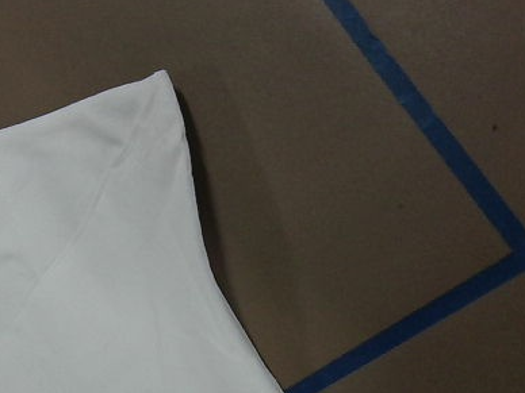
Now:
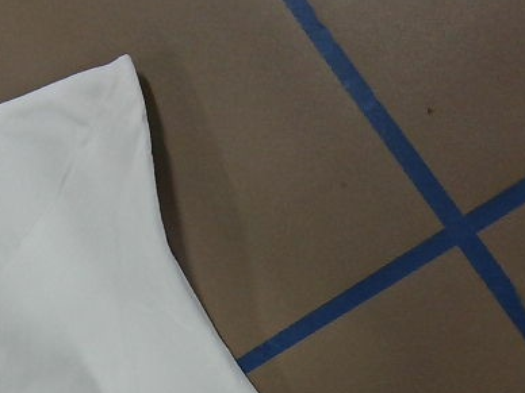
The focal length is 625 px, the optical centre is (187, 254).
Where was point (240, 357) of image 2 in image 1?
[288, 388]
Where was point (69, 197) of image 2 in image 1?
[101, 219]
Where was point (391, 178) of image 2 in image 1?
[453, 199]
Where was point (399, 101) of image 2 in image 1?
[461, 118]
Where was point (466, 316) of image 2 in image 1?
out of view
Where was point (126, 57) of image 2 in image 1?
[163, 72]
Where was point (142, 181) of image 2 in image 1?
[182, 203]
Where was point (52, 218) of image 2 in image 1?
[83, 241]
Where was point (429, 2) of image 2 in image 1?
[492, 12]
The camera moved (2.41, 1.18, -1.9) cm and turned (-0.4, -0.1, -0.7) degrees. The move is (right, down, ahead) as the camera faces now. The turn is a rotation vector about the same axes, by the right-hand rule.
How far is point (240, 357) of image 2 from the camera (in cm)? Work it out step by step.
Same point in image 1: (288, 388)
Lens distortion: small
With the camera's turn undone = (288, 388) rotated by (0.4, 0.1, 0.7) degrees = (287, 385)
Shift in x = 287 - 240 = 47 px
Pixels from centre = 287 - 187 = 100 px
Depth = (focal length * move right - pixels from centre * move ahead) / shift = (625 * 2.41 - 100 * (-1.9)) / 47 = (1506.25 - (-190)) / 47 = 1696.25 / 47 = 36.1 cm
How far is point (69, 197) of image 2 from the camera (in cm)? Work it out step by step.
Same point in image 1: (101, 219)
Lens distortion: small
With the camera's turn undone = (101, 219) rotated by (0.4, 0.1, 0.7) degrees = (103, 214)
Shift in x = 103 - 69 = 34 px
Pixels from centre = 103 - 187 = -84 px
Depth = (focal length * move right - pixels from centre * move ahead) / shift = (625 * 2.41 - (-84) * (-1.9)) / 34 = (1506.25 - 159.6) / 34 = 1346.65 / 34 = 39.6 cm
